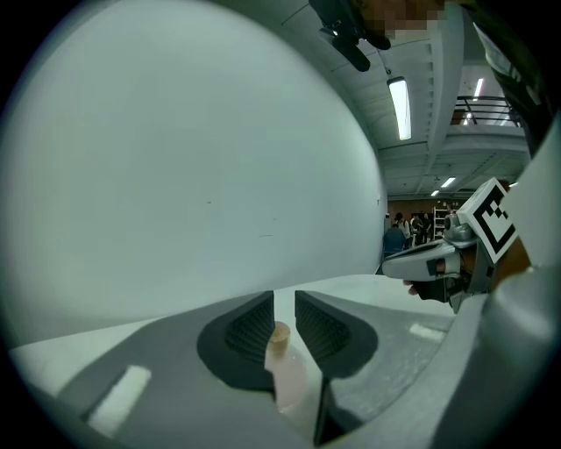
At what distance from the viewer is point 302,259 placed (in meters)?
0.508

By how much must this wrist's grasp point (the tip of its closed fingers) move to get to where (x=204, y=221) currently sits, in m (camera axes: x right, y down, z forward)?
(-0.180, -0.062, 0.160)

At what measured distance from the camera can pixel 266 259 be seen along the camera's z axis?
0.387 m

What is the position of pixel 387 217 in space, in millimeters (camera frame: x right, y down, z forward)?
(2120, -146, 2284)

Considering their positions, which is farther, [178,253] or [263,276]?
[263,276]

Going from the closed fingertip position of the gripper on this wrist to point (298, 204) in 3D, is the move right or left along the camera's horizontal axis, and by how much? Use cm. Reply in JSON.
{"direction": "right", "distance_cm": 5.2}

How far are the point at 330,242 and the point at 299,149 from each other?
18.30 inches

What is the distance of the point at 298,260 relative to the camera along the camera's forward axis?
0.489m

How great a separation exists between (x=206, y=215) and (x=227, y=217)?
0.051m

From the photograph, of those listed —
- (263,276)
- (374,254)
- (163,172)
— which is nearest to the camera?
(163,172)

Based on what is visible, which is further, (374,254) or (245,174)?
(374,254)

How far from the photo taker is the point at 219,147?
0.284 m

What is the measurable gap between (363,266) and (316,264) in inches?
37.04

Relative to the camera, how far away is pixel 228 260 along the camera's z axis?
30.8cm

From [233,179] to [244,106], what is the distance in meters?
0.248

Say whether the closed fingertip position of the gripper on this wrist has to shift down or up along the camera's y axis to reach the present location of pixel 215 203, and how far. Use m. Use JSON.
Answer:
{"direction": "up", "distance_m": 0.105}

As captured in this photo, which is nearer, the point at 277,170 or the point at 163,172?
the point at 163,172

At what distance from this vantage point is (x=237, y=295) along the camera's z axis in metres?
0.320

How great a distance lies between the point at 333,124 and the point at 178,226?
1001 mm

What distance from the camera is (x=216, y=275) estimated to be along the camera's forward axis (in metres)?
0.286

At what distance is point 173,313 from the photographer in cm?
20.9

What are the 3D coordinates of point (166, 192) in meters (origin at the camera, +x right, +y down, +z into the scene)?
(-0.233, -0.066, 0.212)

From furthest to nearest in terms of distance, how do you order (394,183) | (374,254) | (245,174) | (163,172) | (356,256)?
(394,183) → (374,254) → (356,256) → (245,174) → (163,172)

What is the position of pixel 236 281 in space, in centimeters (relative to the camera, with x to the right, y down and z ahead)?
(-12.0, 14.9, 32.0)

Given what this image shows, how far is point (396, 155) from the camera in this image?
2045 millimetres

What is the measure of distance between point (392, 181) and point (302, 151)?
4.695 meters

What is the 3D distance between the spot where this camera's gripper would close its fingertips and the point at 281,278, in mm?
345
